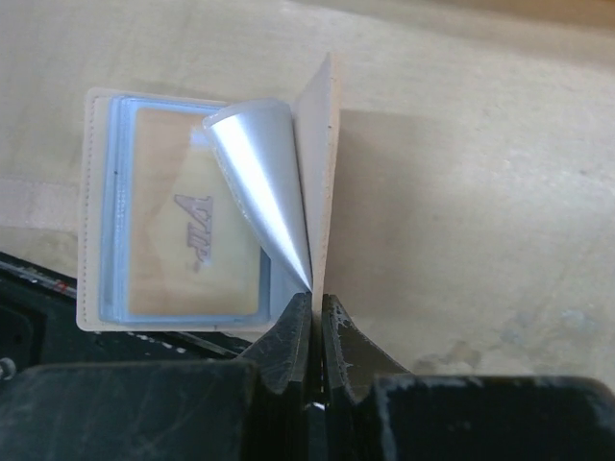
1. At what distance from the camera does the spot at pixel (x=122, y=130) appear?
172 millimeters
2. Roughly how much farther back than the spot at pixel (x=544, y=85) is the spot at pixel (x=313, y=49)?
30 millimeters
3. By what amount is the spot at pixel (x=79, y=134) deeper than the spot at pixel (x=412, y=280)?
57 millimeters
